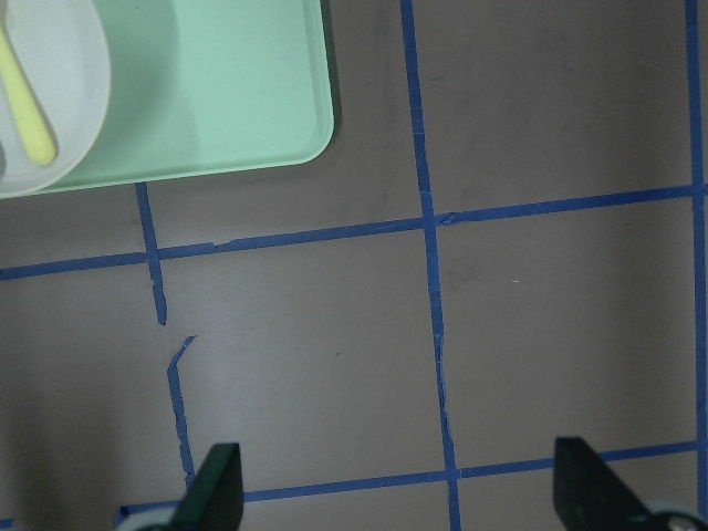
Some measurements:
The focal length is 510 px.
A string stretched from the surface at <191, 202> to the surface at <346, 200> would measure 5.3 inches.
The distance between the lens and the surface at <391, 356> is 18.6 inches.
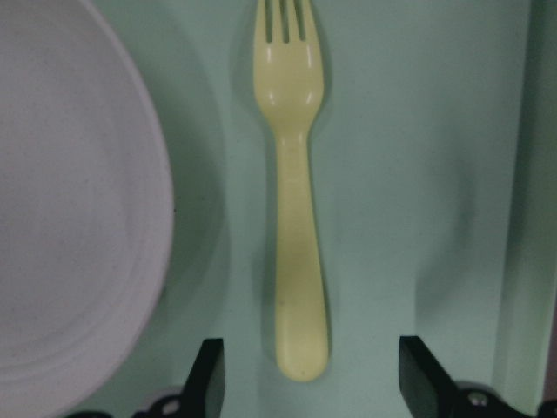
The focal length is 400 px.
A string stretched from the surface at <169, 370> to the surface at <329, 119> would measure 5.1 inches.
The distance between the lens and the surface at <441, 251> is 6.5 inches.
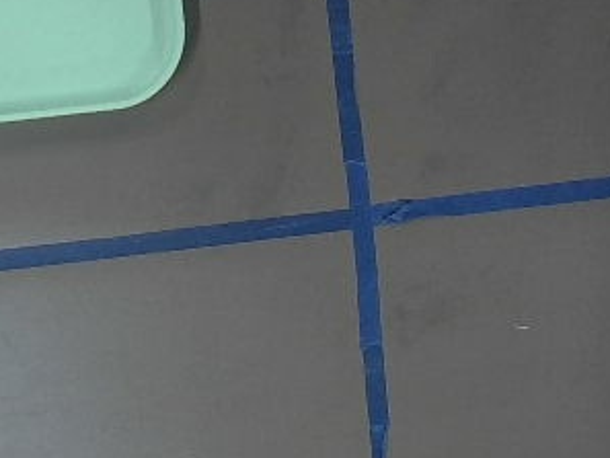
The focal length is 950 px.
A string stretched from the surface at <541, 296> to the surface at <87, 403> would measure 8.9 inches.
The distance between the lens and the surface at <13, 5> is 17.0 inches.
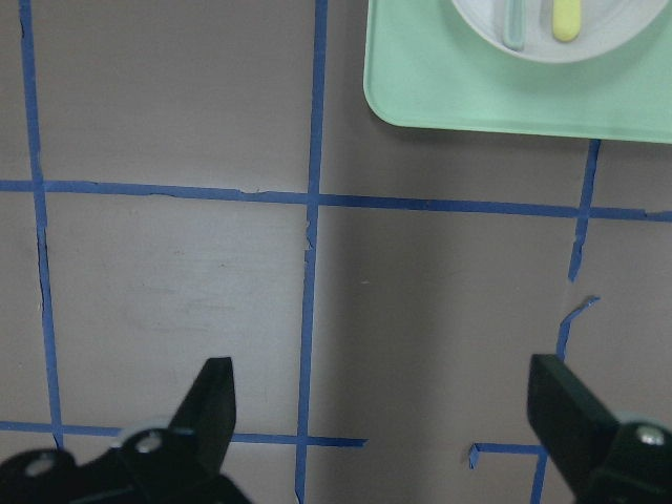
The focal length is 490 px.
A string stretched from the surface at <84, 334> to the surface at <610, 319> would measure 19.2 inches.
The distance between the lens and the surface at <288, 274> is 17.4 inches.
